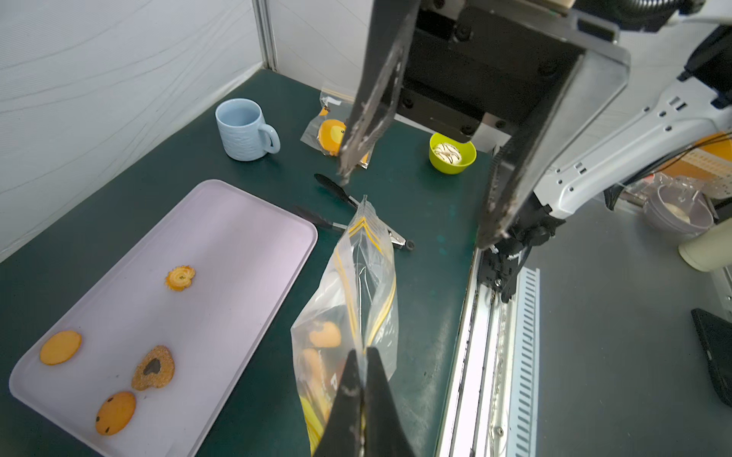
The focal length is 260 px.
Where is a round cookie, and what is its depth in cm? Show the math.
Position in the image: (115, 413)
Edge pixels: (102, 405), (128, 421)
Size in pixels = √((128 - 102)² + (421 - 405)²) = 31 px
Real size ≈ 4.0 cm
Depth = focal length · real size / size in pixels = 260 · 4.0 / 31 = 33.5 cm
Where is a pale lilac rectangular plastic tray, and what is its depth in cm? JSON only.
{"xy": [245, 243], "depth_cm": 47.0}
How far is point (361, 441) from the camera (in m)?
0.066
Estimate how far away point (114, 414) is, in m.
0.324
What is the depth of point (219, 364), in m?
0.369
